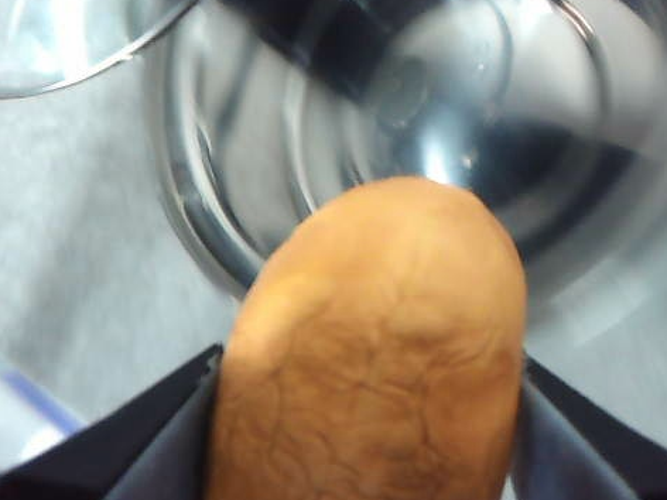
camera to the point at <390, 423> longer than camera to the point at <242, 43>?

no

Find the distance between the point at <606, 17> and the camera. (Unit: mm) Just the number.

294

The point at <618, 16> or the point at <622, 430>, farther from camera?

point at <618, 16>

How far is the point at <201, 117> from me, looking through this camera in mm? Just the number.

305

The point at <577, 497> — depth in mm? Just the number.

91

